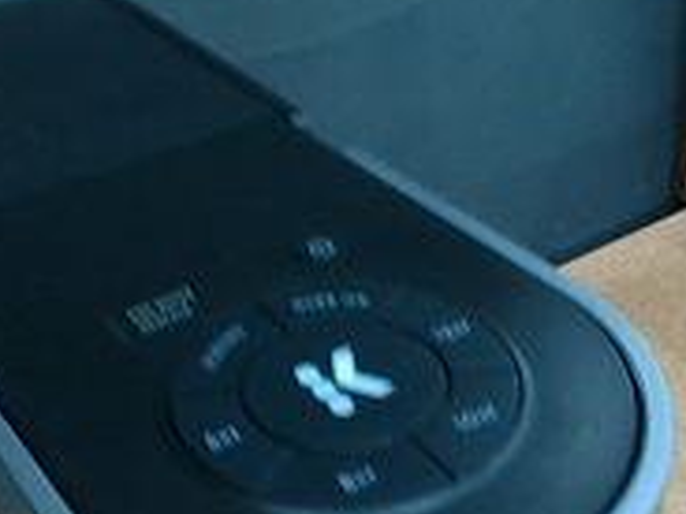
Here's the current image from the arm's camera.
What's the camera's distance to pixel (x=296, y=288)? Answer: ~0.240 meters.
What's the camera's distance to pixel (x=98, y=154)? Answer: ~0.296 meters.
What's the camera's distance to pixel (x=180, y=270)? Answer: ~0.248 meters.
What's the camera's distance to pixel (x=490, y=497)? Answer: ~0.189 meters.
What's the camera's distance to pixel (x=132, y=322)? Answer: ~0.233 meters.
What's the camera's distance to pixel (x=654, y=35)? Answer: ~0.810 meters.
